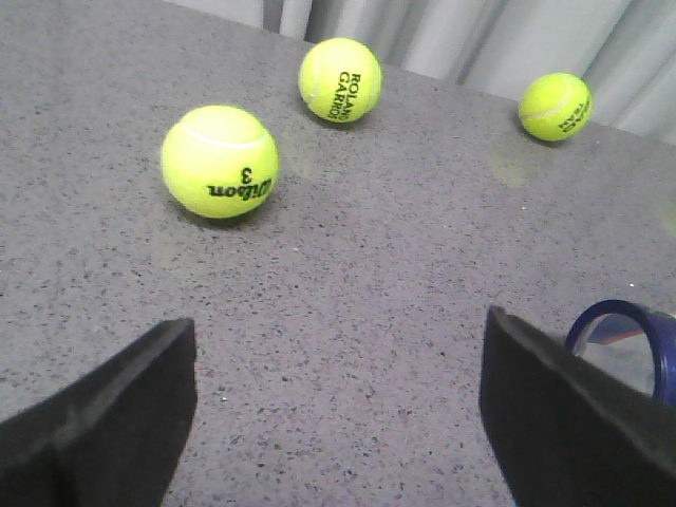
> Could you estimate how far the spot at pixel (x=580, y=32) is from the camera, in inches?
20.9
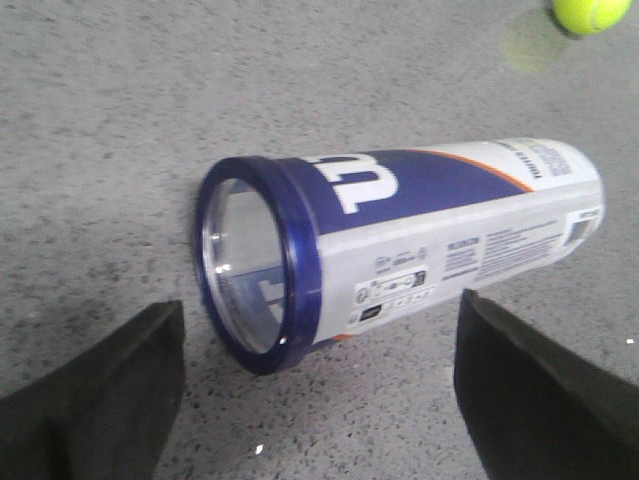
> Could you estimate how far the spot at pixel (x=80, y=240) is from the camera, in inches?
7.4
